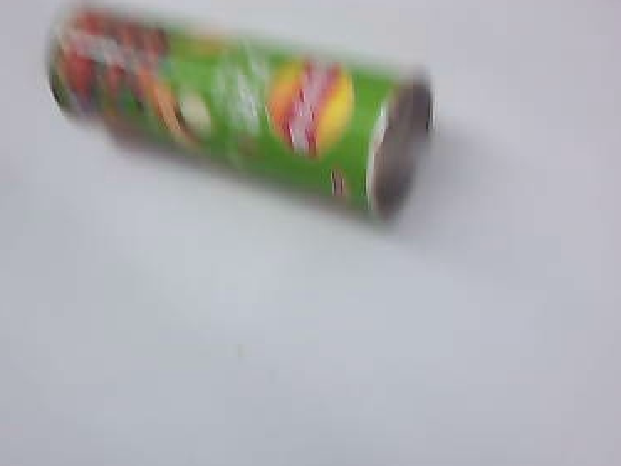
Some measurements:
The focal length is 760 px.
What's the z-distance of the spot at (464,54) from the camera?
(A) 23.8 in (B) 16.8 in
(B)
Depth to the spot at (408,133), please.
(A) 15.0 in (B) 26.4 in
(A)
Please compare the spot at (616,388) and the spot at (455,103) and say which is nearer to the camera.
(A) the spot at (616,388) (B) the spot at (455,103)
(A)
From where this photo was taken, how far away is the spot at (407,315)?
(A) 30.6 in (B) 15.3 in
(B)
Estimate the camera's range to the spot at (180,265).
(A) 79.6 in (B) 36.9 in (C) 17.1 in (D) 171.5 in
(C)
From this vantage point, how far off is the spot at (329,138)?
(A) 9.5 in (B) 21.3 in (C) 6.4 in (D) 14.2 in
(D)
